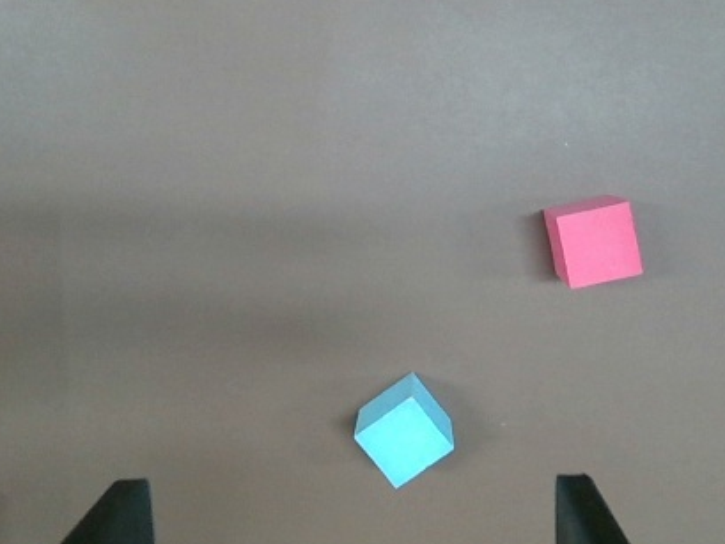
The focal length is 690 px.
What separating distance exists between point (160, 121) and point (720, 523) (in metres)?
0.629

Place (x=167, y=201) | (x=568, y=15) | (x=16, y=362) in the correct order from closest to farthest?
1. (x=568, y=15)
2. (x=167, y=201)
3. (x=16, y=362)

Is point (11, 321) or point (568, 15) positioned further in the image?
point (11, 321)

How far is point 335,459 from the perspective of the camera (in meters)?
0.649

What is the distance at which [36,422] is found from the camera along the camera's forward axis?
0.665 metres

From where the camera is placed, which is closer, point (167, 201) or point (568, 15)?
point (568, 15)

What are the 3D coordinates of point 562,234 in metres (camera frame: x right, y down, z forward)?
(0.159, -0.030, 0.536)

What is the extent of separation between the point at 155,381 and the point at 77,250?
5.44 inches

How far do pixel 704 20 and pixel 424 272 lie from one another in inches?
12.58

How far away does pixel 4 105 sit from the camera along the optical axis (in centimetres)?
60.9

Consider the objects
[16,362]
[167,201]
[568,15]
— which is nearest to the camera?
[568,15]

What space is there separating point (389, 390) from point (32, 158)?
37.8cm

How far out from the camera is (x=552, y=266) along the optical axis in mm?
598

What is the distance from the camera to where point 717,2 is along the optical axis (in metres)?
0.544

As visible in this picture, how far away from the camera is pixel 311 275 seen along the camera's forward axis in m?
0.617

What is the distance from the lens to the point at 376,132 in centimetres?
58.8

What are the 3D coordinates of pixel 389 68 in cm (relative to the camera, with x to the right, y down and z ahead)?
(2.3, -17.4, 57.6)

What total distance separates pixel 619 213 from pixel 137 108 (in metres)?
0.416

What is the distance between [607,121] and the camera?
0.570 m

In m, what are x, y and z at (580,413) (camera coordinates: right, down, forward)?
(0.199, 0.129, 0.622)

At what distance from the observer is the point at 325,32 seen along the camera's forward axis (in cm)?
57.5

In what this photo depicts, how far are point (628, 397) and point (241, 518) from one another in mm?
377
